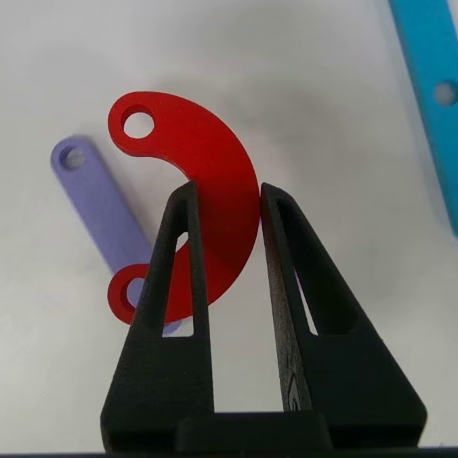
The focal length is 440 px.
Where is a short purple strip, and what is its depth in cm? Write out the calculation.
Position in the image: (102, 206)
Opposite edges: (79, 216), (120, 193)
Size in the image = √((120 − 79)² + (216 − 193)²) = 47 px
Real size ≈ 2.0 cm
Depth = focal length × real size ÷ size in the image = 440 × 2.0 ÷ 47 = 18.7 cm
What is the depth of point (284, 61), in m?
0.18
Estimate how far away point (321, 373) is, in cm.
7.3
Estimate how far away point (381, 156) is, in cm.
17.5
